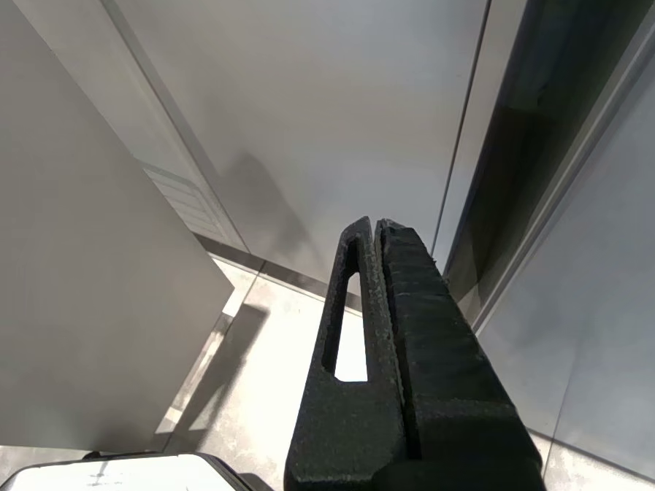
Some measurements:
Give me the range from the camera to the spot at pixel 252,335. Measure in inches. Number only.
35.8
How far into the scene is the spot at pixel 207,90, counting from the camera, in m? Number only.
0.439
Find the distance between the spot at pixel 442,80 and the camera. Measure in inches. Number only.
12.1
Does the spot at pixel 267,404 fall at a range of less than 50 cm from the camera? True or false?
false
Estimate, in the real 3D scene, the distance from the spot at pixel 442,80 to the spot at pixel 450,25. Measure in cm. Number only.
4.3
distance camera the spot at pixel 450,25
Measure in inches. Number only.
10.6
